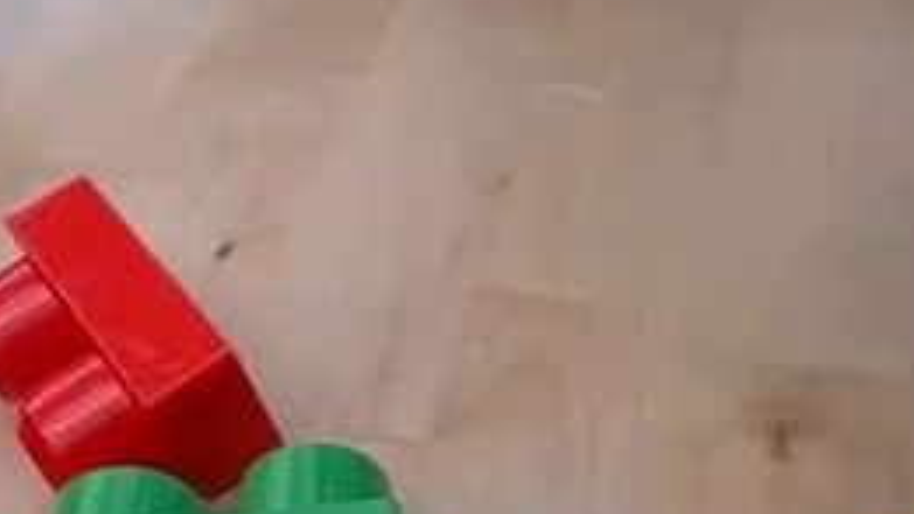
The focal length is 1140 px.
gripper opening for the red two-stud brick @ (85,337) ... 3.7 cm
